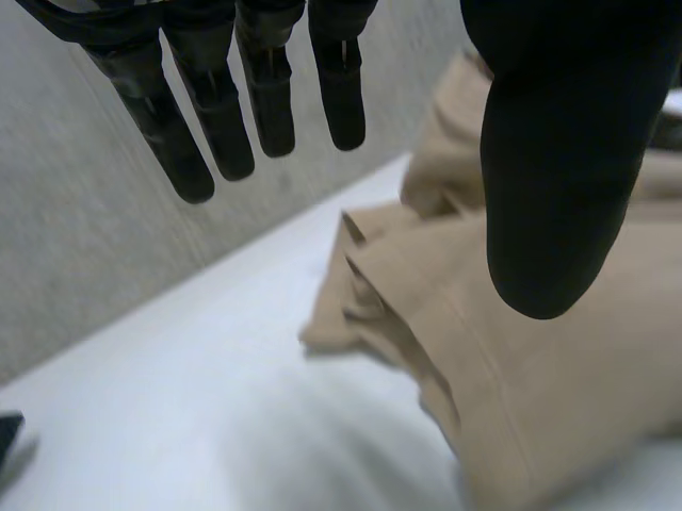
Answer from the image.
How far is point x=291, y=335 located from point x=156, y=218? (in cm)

The straight-line distance between point x=291, y=335 and point x=156, y=218 is 41.3 cm.

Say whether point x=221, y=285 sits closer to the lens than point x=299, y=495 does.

no

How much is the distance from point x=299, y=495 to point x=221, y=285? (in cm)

The Euclidean distance from point x=299, y=495 to point x=221, y=285 measures 42.7 cm.

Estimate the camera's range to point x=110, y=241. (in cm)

Measured from the camera, point x=110, y=241 is 67.0 cm away.

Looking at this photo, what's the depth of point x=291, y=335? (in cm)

Measured from the camera, point x=291, y=335 is 41.7 cm away.

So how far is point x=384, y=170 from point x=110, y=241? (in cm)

The distance from point x=384, y=170 to point x=110, y=241 is 53.0 cm.

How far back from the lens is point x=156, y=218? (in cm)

The photo places point x=156, y=218 at a depth of 70.1 cm.

